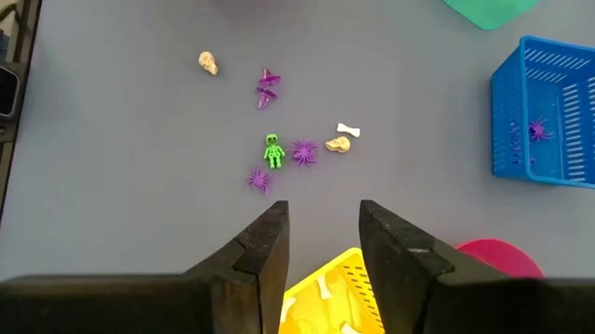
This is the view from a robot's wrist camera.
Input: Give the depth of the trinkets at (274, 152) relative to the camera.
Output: 300mm.
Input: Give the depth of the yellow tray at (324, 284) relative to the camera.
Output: 290mm.
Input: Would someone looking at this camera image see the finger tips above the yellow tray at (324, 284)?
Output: Yes.
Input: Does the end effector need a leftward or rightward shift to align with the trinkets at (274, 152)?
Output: Left.
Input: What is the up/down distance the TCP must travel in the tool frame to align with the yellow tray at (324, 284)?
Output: 152mm down.
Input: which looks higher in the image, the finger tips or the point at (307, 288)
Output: The finger tips.
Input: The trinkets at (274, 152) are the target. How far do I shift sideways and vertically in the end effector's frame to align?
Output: 34mm left, then 38mm down.
